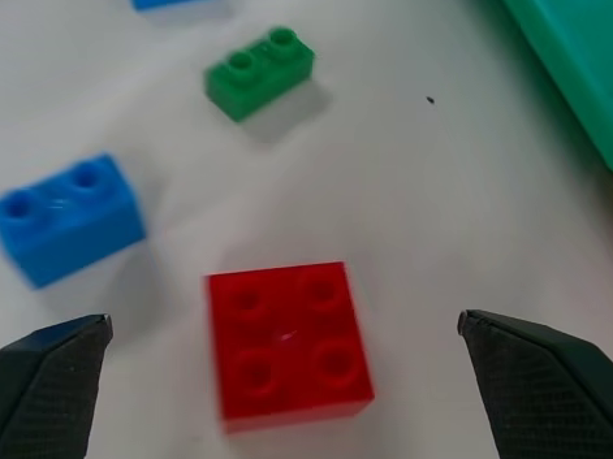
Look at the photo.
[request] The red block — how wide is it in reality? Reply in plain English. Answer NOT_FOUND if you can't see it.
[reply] I'd estimate 32 mm.
